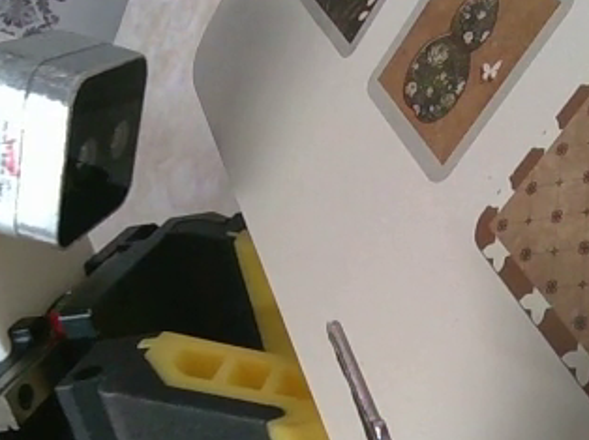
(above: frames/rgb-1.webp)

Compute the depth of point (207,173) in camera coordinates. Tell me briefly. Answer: I'd say 16.8 inches.
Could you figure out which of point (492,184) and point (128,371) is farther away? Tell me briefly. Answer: The farther one is point (128,371).
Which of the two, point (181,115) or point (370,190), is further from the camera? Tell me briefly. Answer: I think point (181,115).
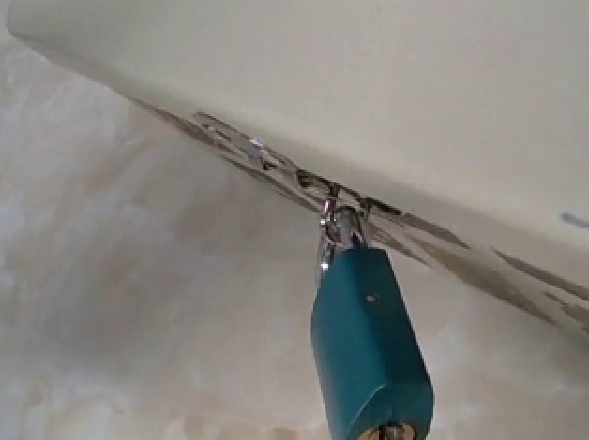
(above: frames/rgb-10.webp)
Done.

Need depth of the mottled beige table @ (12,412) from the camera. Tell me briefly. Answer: Looks like 11.1 inches.
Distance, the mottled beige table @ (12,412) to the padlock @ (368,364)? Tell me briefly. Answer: Looks like 9.0 inches.
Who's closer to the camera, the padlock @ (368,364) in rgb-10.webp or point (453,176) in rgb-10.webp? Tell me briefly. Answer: Point (453,176) in rgb-10.webp is closer to the camera.
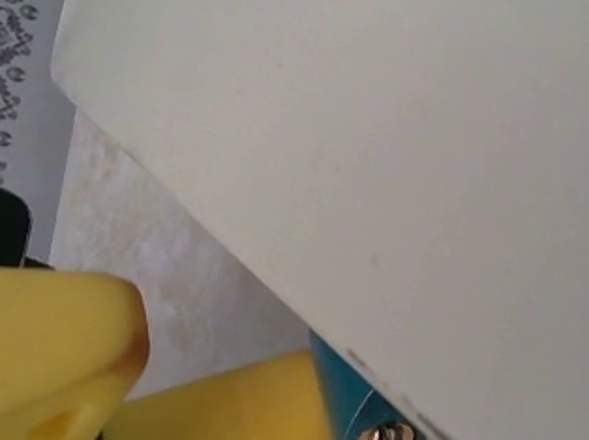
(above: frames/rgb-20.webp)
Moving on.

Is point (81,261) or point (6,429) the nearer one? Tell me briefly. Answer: It looks like point (6,429) is nearer.
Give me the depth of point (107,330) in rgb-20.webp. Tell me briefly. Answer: Estimated at 3.8 inches.
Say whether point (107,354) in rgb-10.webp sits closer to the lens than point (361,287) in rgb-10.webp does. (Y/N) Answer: N
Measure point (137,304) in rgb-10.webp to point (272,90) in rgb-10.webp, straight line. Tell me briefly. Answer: Roughly 7.0 inches in a straight line.
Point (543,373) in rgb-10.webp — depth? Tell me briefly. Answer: Around 5.4 inches.
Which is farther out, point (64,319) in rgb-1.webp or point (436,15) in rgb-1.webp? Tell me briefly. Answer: Point (64,319) in rgb-1.webp sits farther back.
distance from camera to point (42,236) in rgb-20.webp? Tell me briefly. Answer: Maybe 26.6 inches.
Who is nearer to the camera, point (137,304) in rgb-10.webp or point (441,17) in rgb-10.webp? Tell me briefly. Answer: It looks like point (441,17) in rgb-10.webp is nearer.
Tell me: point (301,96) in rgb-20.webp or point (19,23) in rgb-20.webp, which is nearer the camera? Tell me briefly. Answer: That's point (301,96) in rgb-20.webp.
